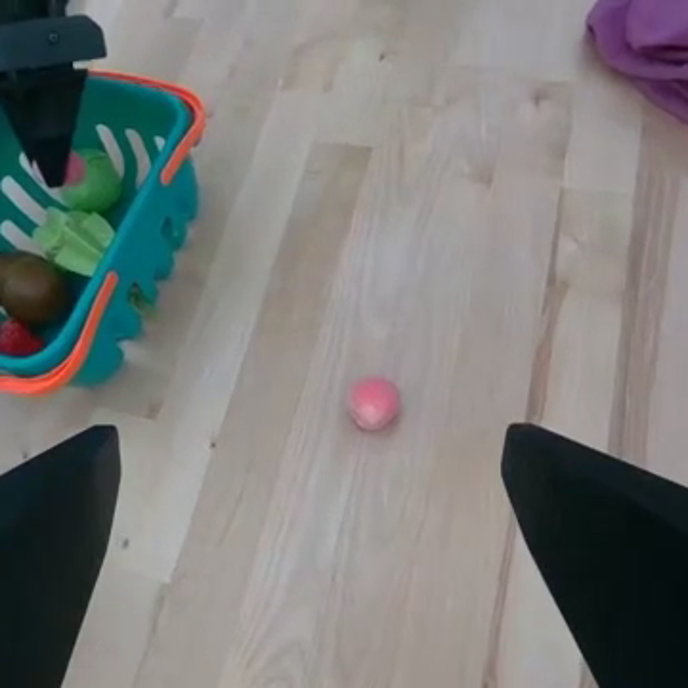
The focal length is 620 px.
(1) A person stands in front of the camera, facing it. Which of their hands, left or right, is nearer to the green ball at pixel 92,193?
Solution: right
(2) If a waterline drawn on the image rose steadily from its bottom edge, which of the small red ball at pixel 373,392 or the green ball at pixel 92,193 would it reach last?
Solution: the green ball
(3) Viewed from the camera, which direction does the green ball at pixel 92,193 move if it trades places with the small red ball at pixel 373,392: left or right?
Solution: right
